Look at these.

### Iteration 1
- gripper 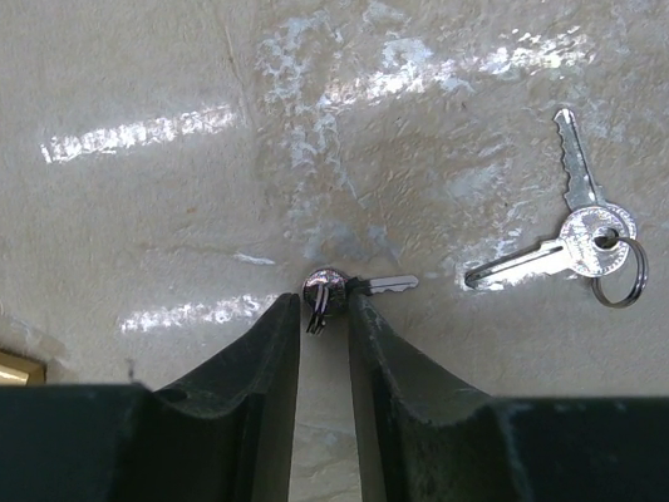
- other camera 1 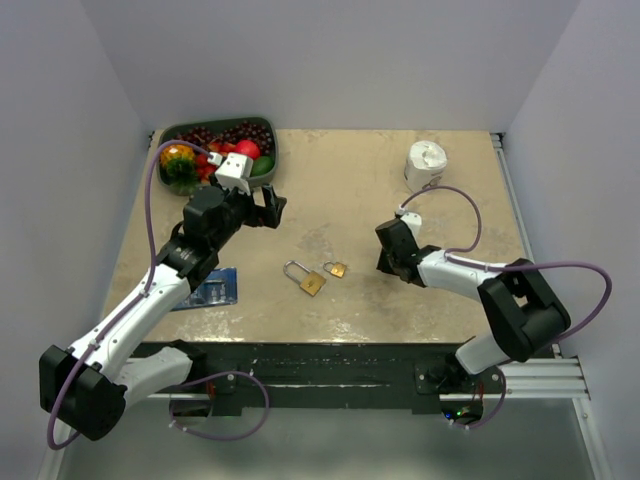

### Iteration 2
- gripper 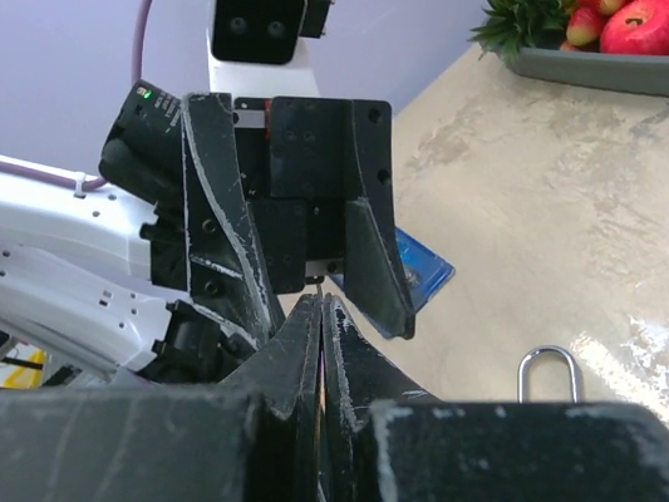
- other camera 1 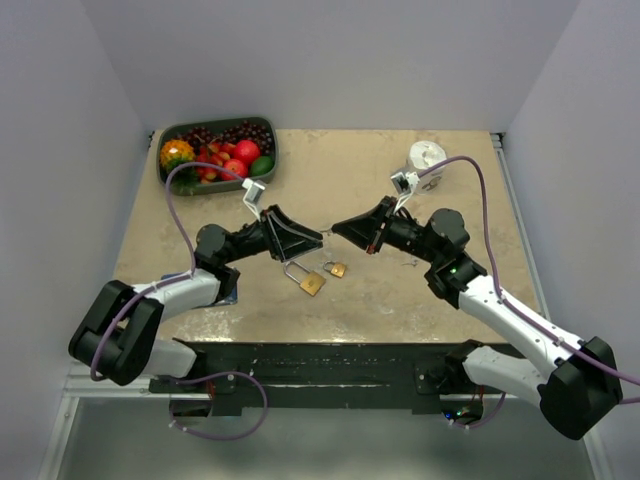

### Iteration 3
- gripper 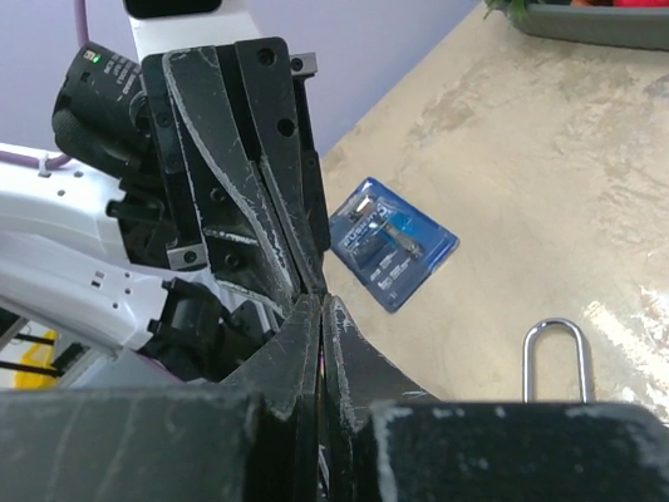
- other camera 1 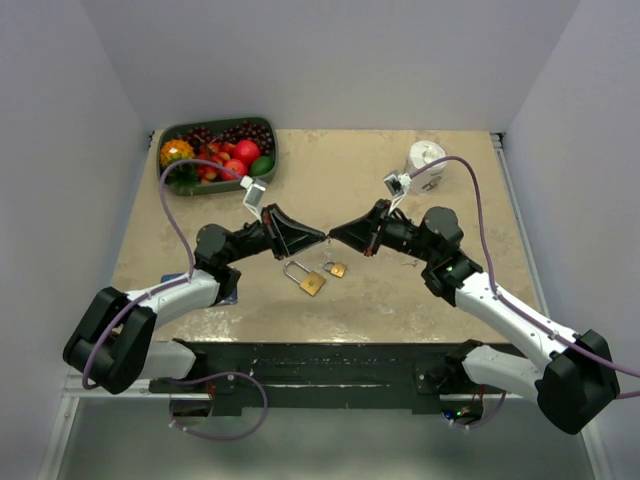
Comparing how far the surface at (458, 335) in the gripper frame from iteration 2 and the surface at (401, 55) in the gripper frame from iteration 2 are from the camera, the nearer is the surface at (458, 335) in the gripper frame from iteration 2.
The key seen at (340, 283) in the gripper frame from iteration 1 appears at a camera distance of six inches.
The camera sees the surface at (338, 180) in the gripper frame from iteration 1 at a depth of six inches.
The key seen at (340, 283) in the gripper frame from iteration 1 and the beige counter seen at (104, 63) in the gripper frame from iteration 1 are four inches apart.
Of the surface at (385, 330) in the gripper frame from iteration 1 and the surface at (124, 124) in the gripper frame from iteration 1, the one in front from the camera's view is the surface at (385, 330) in the gripper frame from iteration 1.
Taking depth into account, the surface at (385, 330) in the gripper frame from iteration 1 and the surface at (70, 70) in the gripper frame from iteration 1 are five inches apart.
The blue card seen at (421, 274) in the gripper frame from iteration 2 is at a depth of twenty-one inches.
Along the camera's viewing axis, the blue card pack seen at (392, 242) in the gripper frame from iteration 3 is twenty-two inches out.
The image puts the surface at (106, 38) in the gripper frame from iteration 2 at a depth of twenty-three inches.
